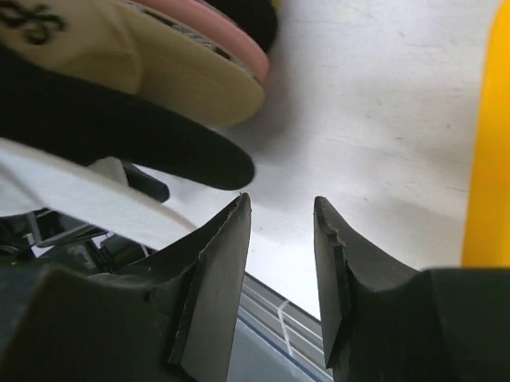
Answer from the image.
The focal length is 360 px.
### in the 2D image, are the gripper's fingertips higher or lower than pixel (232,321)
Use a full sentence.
In the 2D image, the gripper's fingertips appear higher than pixel (232,321).

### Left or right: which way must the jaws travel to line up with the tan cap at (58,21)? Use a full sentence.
The side of the gripper that the tan cap at (58,21) is on is the left.

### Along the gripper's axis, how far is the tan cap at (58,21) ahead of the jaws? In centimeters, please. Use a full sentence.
The forward offset of the tan cap at (58,21) from the gripper's fingertips along the gripper's pointing direction is 1.2 centimeters.

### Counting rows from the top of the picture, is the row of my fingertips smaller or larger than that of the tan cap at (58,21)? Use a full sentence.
The row number is larger for the fingertips.

